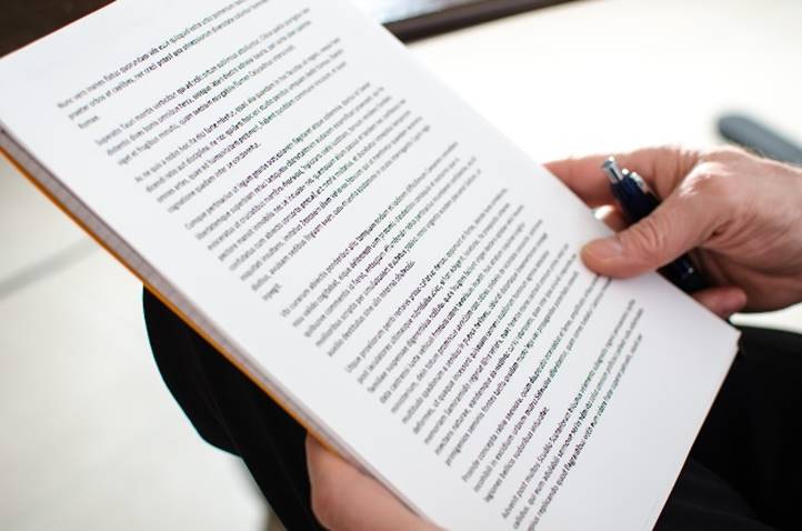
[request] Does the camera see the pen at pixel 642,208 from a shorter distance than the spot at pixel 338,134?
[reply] No
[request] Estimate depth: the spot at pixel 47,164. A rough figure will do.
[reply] The spot at pixel 47,164 sits about 10 in away.
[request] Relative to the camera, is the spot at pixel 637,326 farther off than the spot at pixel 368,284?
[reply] Yes
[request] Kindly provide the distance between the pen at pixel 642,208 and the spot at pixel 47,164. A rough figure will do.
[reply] Roughly 11 in.
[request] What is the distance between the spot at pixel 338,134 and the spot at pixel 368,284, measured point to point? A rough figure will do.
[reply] It's about 3 in.
